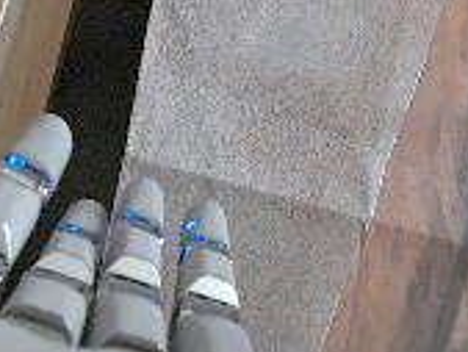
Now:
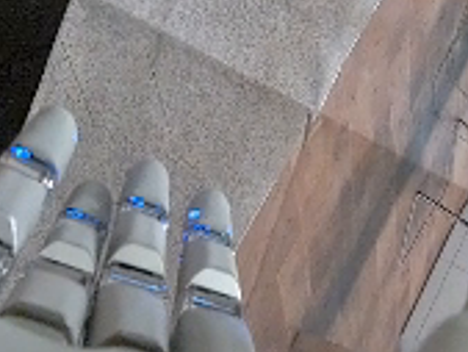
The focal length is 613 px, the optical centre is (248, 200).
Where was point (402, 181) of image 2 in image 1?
[466, 268]
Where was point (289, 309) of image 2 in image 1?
out of view
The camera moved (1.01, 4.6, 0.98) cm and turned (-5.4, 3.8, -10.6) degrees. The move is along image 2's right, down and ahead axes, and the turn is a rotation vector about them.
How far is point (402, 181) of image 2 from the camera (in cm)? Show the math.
Same point in image 1: (466, 268)
Lens distortion: small, but non-square pixels can throw off triangulation
Estimated depth ≈ 49.8 cm
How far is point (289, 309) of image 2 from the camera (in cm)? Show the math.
Same point in image 1: out of view, so can't triangulate
Estimated depth ≈ 48.6 cm
